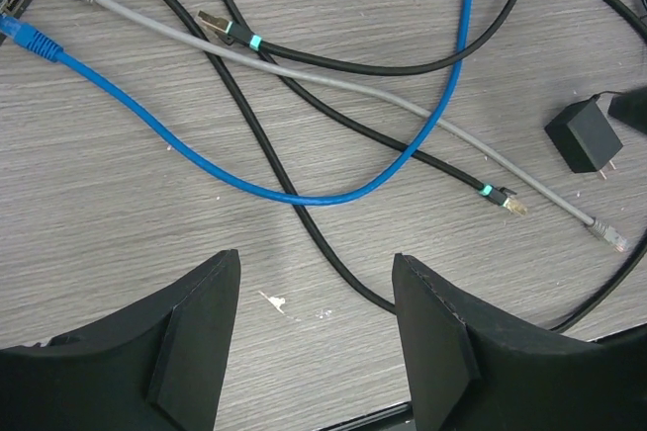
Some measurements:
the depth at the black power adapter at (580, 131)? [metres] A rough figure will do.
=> about 0.33 m
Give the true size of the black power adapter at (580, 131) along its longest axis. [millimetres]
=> about 59 mm
